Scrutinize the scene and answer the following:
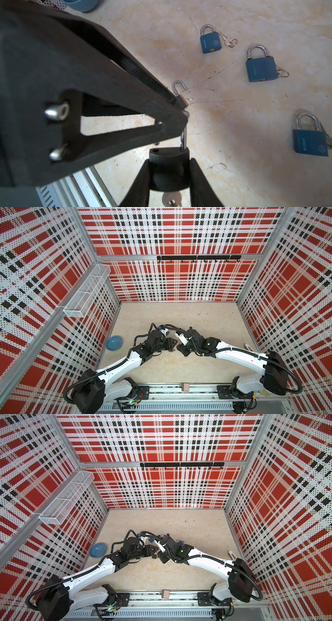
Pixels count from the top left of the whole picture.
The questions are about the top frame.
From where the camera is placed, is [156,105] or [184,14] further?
[184,14]

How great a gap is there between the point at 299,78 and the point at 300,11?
0.135 m

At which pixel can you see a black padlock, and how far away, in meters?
(168, 177), 0.085 meters

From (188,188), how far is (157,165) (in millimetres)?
28

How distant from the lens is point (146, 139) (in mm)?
71

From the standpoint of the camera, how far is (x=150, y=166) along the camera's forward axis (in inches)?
3.43

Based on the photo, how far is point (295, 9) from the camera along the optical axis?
23.7cm

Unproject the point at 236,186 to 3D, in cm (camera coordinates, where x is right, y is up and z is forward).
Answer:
(11.6, -13.6, 19.7)

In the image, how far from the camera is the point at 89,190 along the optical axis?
0.799 ft

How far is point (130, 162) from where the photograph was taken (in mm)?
241

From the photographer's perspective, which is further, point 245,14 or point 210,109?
point 245,14

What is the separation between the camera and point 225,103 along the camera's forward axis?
227mm

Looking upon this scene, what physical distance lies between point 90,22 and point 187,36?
243 mm

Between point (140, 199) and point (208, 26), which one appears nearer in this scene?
point (140, 199)

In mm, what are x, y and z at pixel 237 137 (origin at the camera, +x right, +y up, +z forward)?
(126, -62, 212)

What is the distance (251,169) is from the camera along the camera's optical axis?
19.8 centimetres

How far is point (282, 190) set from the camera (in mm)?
185

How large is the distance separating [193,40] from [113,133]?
0.264 meters
